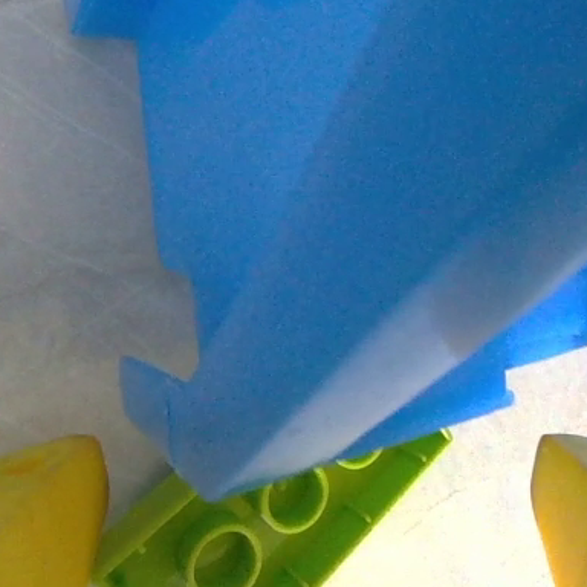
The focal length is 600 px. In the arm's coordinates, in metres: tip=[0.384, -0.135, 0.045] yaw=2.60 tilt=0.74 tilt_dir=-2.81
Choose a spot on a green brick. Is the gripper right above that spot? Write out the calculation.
Green brick: at (277, 544)
Where the gripper would land: (250, 434)
Gap right in the picture ≈ 0.001 m
Gap up in the picture ≈ -0.018 m
Picture right, in the arm's axes = (cos(yaw), sin(yaw)) = (cos(2.60), sin(2.60)) = (-0.857, 0.516)
Picture up, in the arm's axes = (-sin(yaw), cos(yaw)) = (-0.516, -0.857)
Move = gap right × picture right + gap up × picture up = 0.001 × (-0.857, 0.516) + (-0.018) × (-0.516, -0.857) = (0.008, 0.016) m
New position = tip + move = (0.384, -0.135) + (0.008, 0.016) = (0.392, -0.119) m
Length of the move = √(0.008² + 0.016²) = 0.018 m
Lined up (within 0.02 m)? 0.018 < 0.02, so yes
